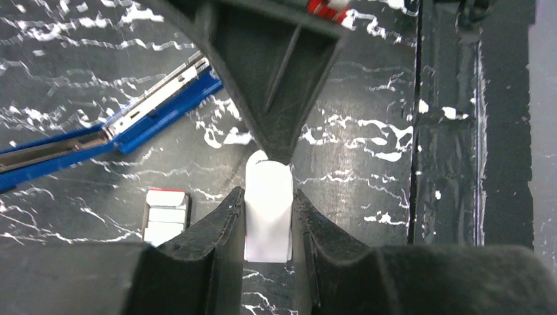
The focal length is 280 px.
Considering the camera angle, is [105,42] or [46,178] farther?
[105,42]

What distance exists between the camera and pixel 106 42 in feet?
1.012

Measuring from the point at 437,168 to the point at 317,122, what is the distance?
0.133 metres

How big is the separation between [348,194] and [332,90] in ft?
0.365

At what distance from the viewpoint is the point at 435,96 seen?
303 millimetres

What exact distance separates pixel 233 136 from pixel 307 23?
0.597 feet

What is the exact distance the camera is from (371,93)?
11.91 inches

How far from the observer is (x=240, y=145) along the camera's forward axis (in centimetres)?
29.2

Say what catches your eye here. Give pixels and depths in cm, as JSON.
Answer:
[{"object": "white gadget", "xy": [268, 220], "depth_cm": 12.9}, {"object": "staples", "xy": [164, 222], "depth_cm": 27.2}, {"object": "dark table", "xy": [368, 197], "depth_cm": 28.5}, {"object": "open stapler", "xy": [164, 105], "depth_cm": 27.6}]

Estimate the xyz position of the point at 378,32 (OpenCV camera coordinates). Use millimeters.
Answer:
(116, -142, 314)

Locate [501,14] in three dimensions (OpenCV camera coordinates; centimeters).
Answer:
(25.8, -16.5, 31.7)

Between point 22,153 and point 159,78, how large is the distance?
0.456 feet

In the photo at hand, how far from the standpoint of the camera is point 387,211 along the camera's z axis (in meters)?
0.283

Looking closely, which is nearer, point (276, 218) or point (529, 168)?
point (276, 218)

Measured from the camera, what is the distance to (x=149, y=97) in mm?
271

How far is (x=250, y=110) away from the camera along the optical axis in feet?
0.474

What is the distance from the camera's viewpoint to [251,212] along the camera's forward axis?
0.417 feet

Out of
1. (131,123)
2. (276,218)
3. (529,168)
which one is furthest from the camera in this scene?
(529,168)
